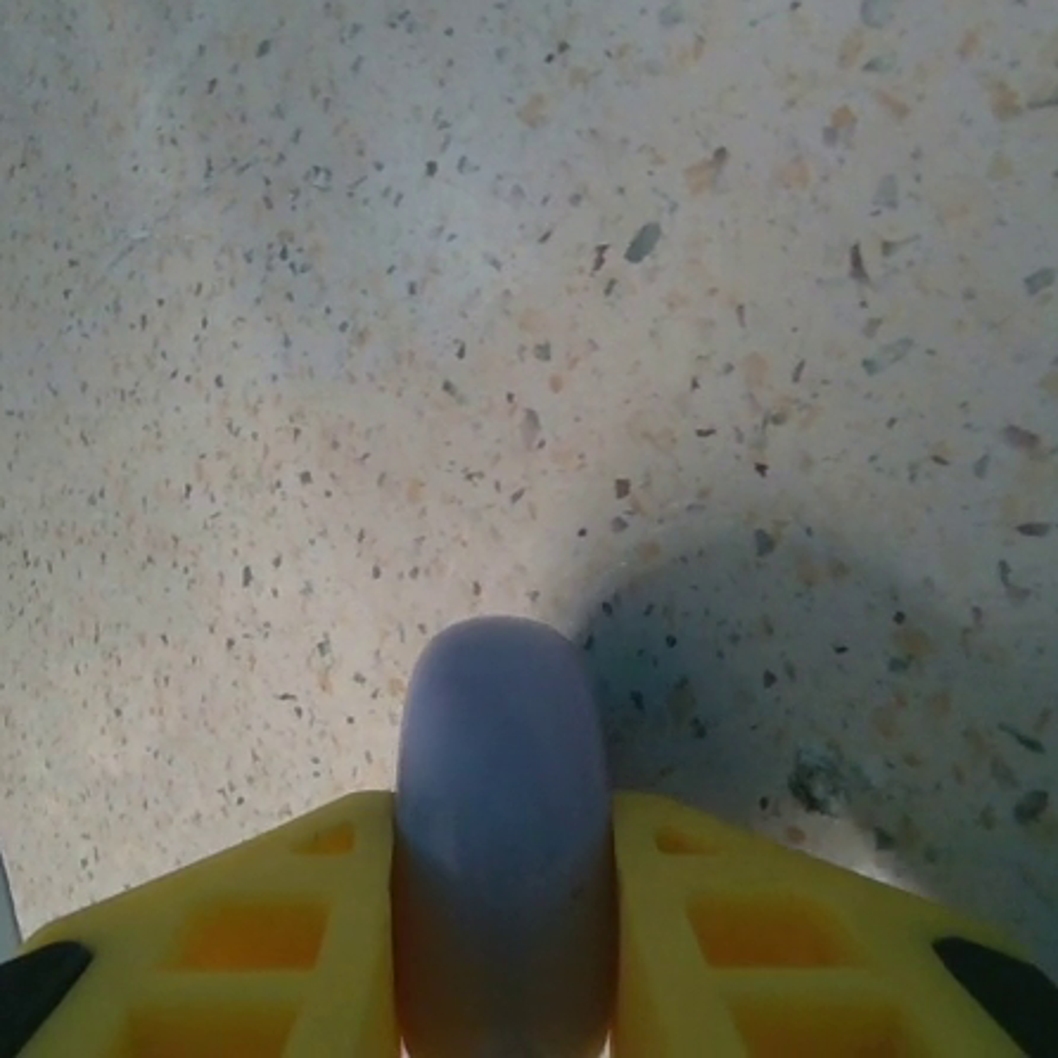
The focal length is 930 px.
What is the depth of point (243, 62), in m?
0.172
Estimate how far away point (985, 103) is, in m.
0.084
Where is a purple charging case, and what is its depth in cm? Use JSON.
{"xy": [494, 724], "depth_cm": 8.2}
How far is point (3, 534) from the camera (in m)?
0.280
